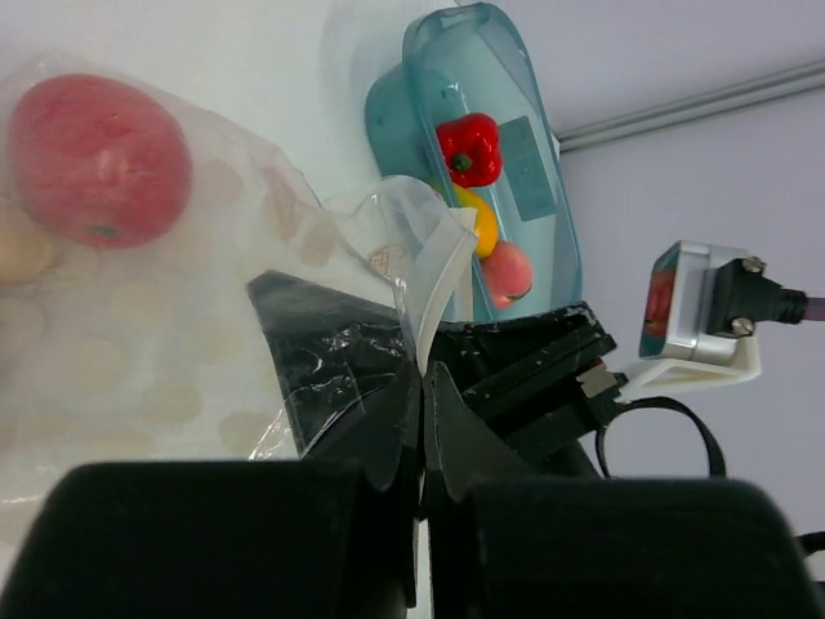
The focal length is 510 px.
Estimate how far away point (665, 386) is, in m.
0.159
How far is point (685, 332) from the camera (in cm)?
15.9
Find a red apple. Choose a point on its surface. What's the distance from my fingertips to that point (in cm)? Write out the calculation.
Where the fingertips would meet: at (422, 375), depth ≈ 14.9 cm
Red apple: at (508, 271), depth ≈ 52.1 cm
Forward = object depth - fingertip depth = 52.1 - 14.9 = 37.2 cm
Right of the fingertips ≈ 9.1 cm
Down from the fingertips ≈ -5.9 cm
Total distance = √(forward² + right² + down²) = √(37.2² + 9.1² + (-5.9)²) = 38.7 cm
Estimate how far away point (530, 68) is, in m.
0.560
